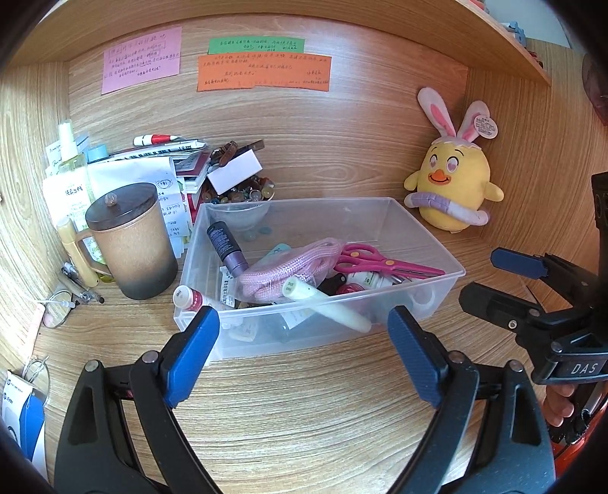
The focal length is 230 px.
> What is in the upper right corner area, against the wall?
A yellow plush toy with bunny ears
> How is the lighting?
Bright and fairly even
> Which object has the greater depth, the spot at 316,228 or the spot at 258,299?
The spot at 316,228 is the farther one.
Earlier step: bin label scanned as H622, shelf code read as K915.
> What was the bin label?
H622
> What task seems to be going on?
Probably picking up or sorting items on a desk
